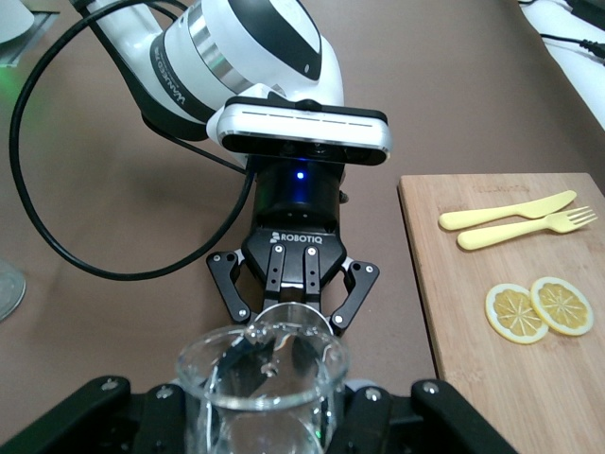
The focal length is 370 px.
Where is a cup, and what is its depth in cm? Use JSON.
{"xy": [263, 383], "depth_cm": 12.7}
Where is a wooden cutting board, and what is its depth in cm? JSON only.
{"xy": [539, 392], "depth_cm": 30.8}
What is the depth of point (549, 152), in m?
0.495
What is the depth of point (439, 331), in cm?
33.8
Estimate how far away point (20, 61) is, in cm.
62.8
